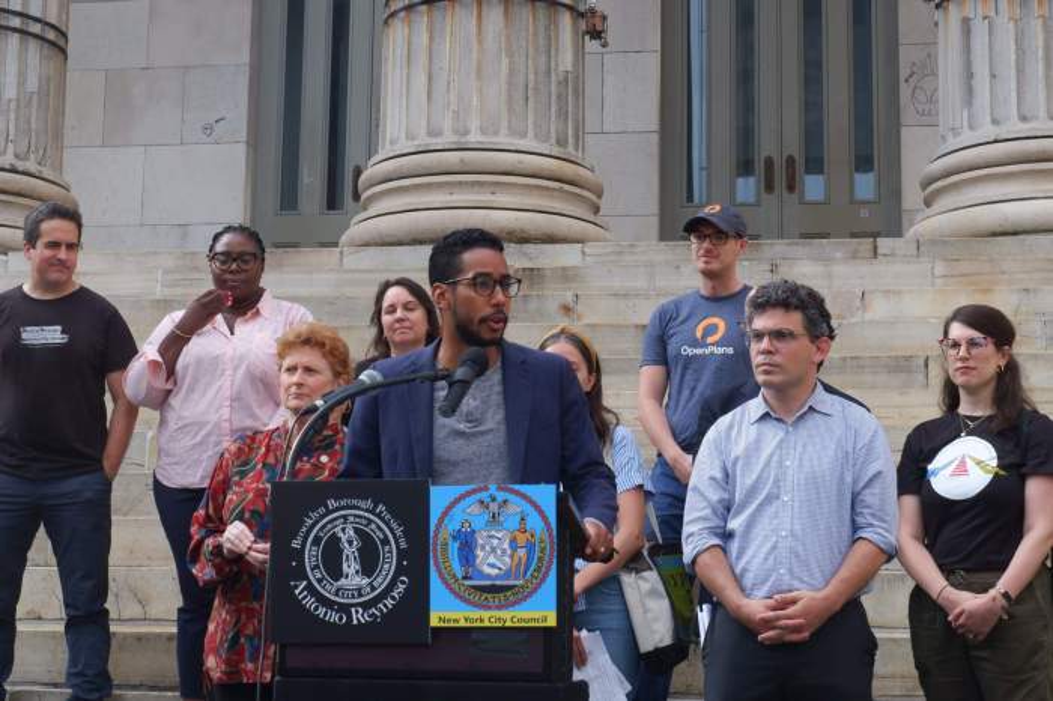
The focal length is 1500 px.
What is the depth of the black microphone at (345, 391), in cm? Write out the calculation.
Edges: (313, 414), (378, 372)
True span across the line of sight ≈ 19.2 cm
Apparent span = sqrt((378 - 313)^2 + (414 - 372)^2) = 77 px
Distance = focal length * true span / apparent span = 1500 * 19.2 / 77 = 374.0 cm
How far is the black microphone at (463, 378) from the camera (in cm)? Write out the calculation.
Edges: (484, 349), (438, 411)
True span across the line of sight ≈ 19.2 cm
Apparent span = sqrt((484 - 438)^2 + (411 - 349)^2) = 77 px
Distance = focal length * true span / apparent span = 1500 * 19.2 / 77 = 374.0 cm
